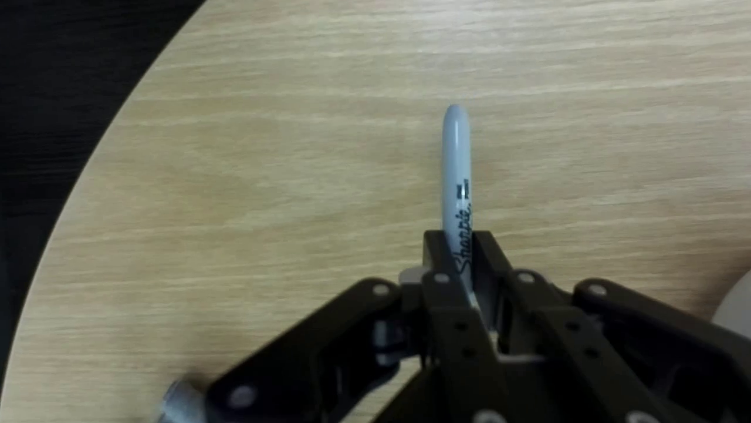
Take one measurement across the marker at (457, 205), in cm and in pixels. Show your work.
Physical size ≈ 1.1 cm
Edge pixels: (442, 206), (471, 205)
Apparent size = √((471 - 442)² + (206 - 205)²) = 29 px
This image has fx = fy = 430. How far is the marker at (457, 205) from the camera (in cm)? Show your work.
Distance from the camera = focal length · physical size / apparent size = 430 · 1.1 / 29 = 16.3 cm
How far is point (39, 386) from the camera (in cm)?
23.5
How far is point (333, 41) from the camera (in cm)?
19.8
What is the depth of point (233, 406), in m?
0.080
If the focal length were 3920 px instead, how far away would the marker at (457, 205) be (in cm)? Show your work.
Distance from the camera = focal length · physical size / apparent size = 3920 · 1.1 / 29 = 148.7 cm
